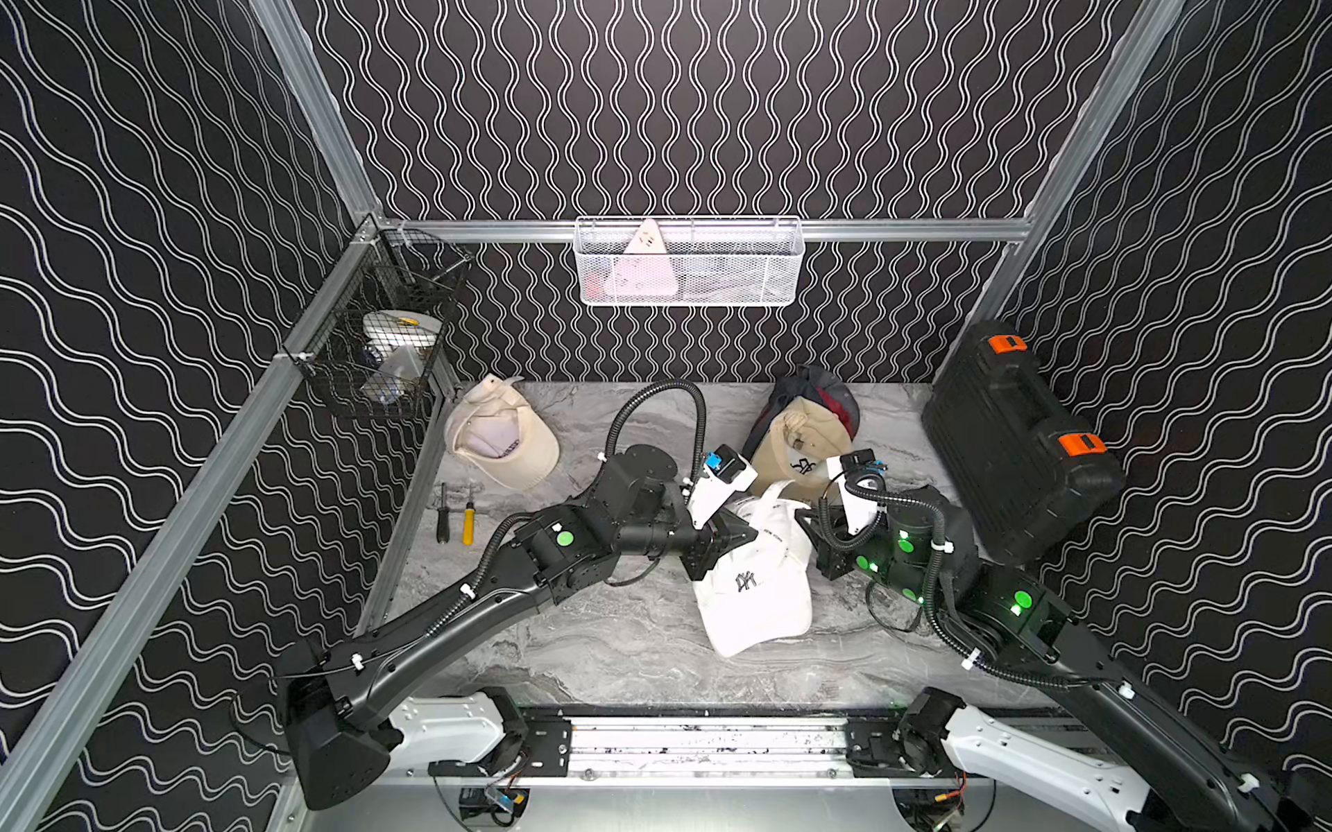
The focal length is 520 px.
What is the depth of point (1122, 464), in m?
0.750
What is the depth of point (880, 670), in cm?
83.6
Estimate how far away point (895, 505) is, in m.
0.505
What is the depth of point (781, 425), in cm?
100.6
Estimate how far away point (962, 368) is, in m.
0.983
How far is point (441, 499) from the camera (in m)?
1.025
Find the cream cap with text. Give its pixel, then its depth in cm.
(491, 428), 113.8 cm
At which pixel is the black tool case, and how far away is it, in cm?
(995, 419), 89.1 cm
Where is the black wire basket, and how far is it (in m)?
(383, 328), 0.809 m
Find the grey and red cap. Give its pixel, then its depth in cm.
(823, 387), 116.6 cm
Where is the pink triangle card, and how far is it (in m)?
(630, 276), 0.893 m
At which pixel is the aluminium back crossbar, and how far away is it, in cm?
(392, 229), 92.7 cm
